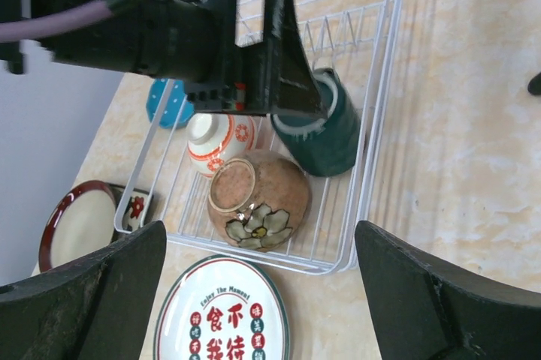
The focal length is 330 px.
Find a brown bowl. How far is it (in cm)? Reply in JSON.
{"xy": [258, 195], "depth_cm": 34.5}
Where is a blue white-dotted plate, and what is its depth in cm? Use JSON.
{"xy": [155, 88], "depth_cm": 67.8}
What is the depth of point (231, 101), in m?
0.240
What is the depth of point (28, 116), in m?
0.713
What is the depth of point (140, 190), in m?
0.567
